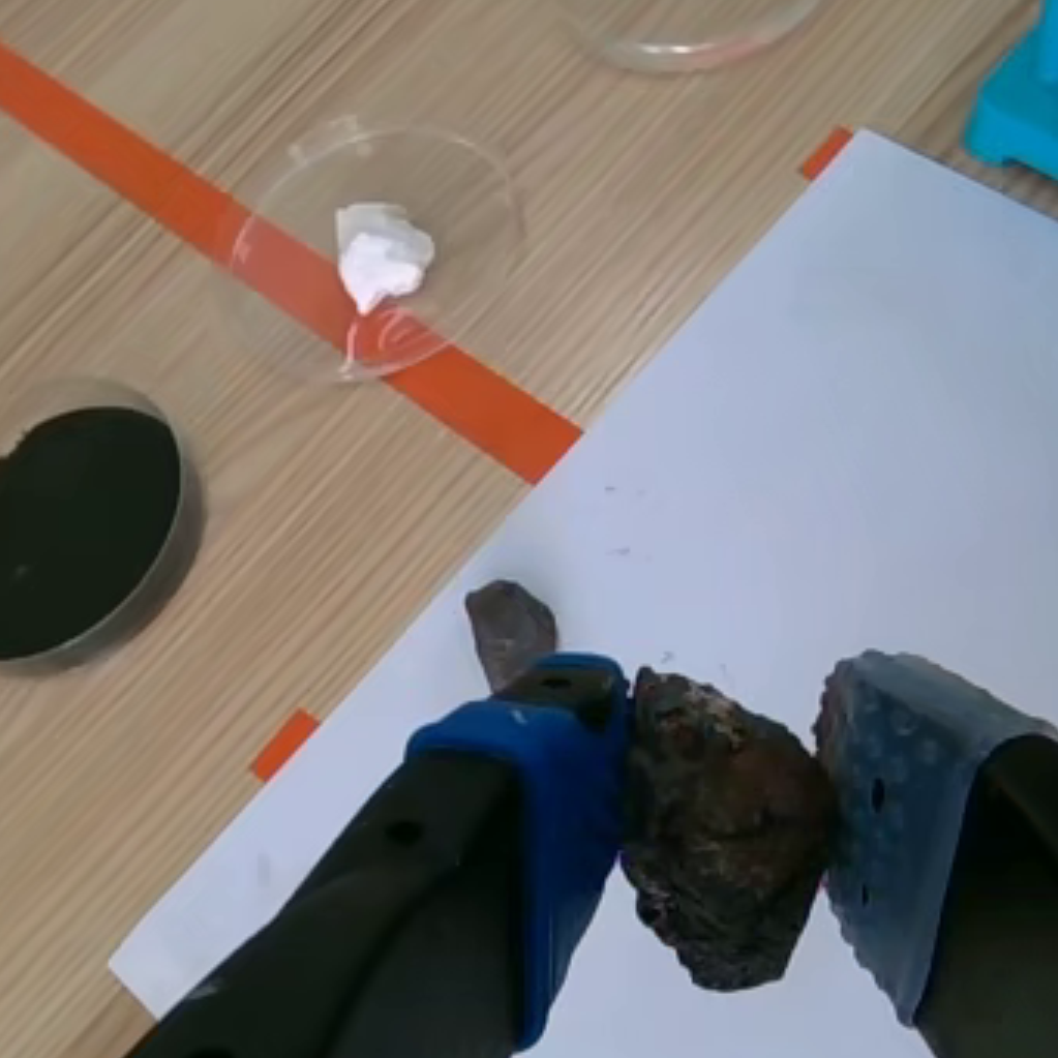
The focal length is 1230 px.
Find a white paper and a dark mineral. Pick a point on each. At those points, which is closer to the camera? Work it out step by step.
White paper: at (988, 448), depth ~ 29.4 cm
Dark mineral: at (724, 789), depth ~ 13.3 cm
Depths: 13.3 < 29.4
Answer: dark mineral
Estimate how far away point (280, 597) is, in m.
0.322
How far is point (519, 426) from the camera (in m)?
0.325
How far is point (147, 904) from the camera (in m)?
0.299
